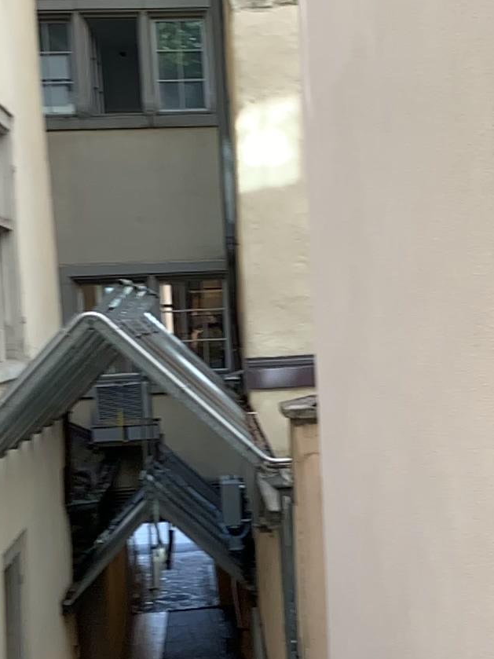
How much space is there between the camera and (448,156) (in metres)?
1.93

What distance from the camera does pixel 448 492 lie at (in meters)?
2.05

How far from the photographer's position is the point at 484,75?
1684 mm

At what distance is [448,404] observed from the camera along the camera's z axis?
2.03 m
